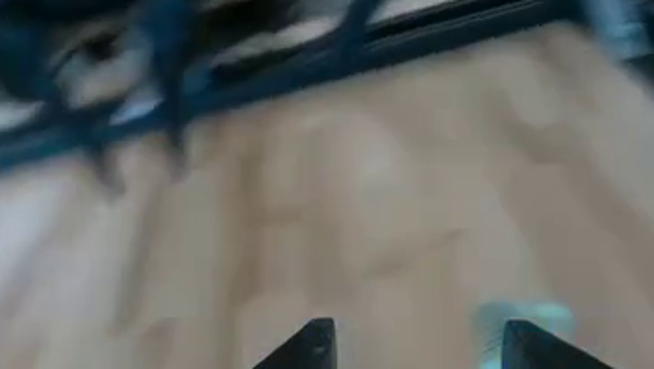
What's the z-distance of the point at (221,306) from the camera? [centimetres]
37.2
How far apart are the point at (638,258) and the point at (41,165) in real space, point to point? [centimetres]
53.6
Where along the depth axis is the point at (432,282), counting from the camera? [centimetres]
34.1
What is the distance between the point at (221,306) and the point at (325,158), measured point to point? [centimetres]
15.9
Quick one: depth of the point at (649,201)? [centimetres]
34.8
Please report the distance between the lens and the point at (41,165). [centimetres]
60.5
